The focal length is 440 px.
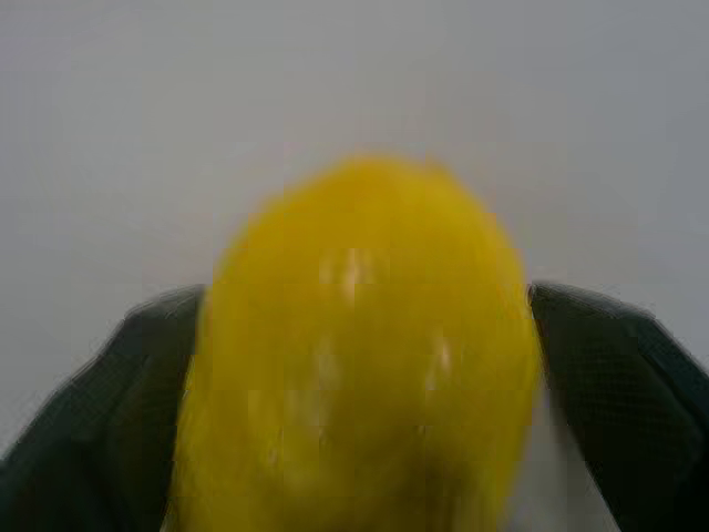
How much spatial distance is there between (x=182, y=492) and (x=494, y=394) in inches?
2.08

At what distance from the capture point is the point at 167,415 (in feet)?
0.22

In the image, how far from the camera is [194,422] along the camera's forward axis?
7.0 cm

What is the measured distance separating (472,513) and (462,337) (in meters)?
0.03

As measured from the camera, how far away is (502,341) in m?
0.07

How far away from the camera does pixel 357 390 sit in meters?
0.07

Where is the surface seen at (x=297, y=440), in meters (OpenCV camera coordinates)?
(-0.007, 0.026, 0.064)

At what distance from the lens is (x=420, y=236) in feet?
0.23

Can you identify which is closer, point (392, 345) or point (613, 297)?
point (392, 345)

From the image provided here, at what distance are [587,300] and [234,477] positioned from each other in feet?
0.21

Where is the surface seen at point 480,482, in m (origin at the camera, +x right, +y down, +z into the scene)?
(0.021, 0.035, 0.070)

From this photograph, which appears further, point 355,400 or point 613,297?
point 613,297

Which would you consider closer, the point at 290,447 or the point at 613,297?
the point at 290,447

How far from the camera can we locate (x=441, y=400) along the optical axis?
6.6 cm

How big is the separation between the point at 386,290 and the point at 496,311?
0.02m

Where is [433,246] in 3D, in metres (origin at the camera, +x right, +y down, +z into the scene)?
(0.014, -0.003, 0.071)

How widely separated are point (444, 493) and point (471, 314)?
0.092 feet

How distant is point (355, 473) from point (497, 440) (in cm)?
2.5

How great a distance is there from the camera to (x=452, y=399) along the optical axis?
6.7cm

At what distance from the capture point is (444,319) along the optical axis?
0.07 m

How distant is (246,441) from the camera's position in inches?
2.59
